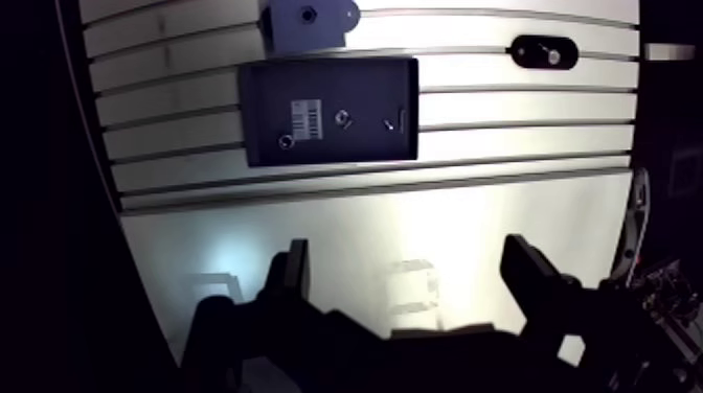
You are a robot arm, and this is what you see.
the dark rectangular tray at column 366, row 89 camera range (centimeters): 47.3
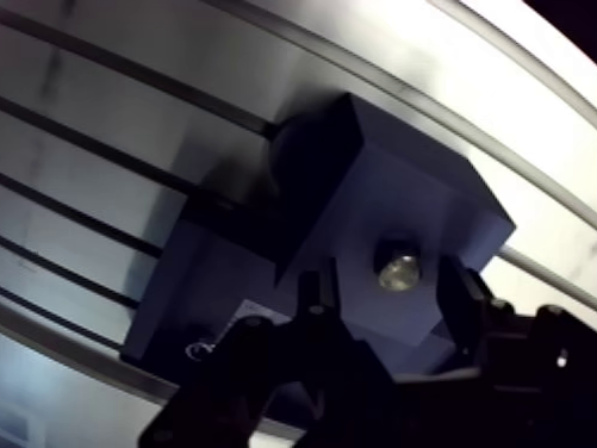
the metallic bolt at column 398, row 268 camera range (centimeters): 17.5
